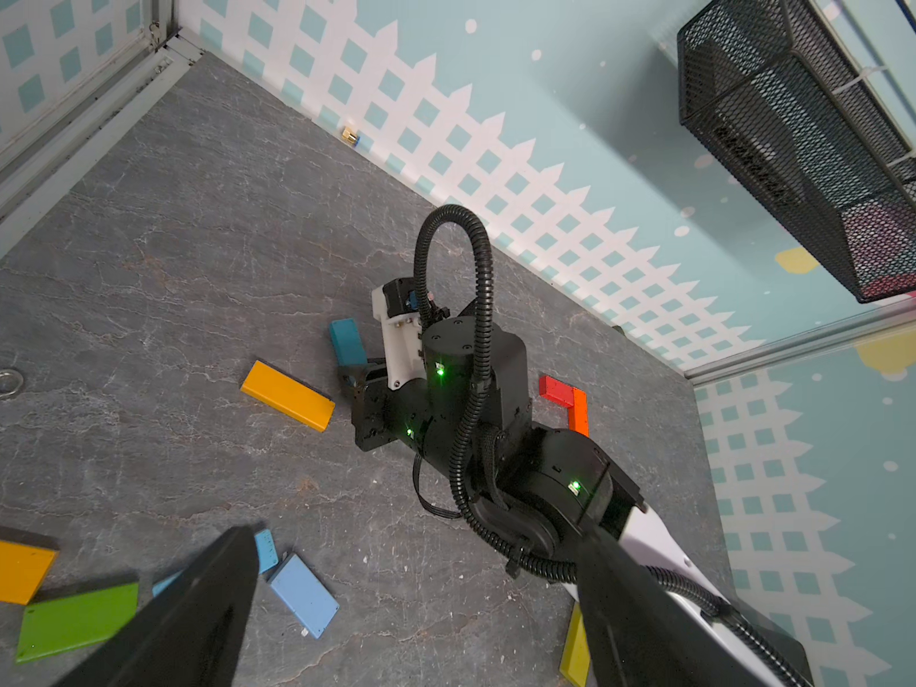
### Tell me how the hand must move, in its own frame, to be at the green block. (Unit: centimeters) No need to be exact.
left: 22, then down: 19, then forward: 9

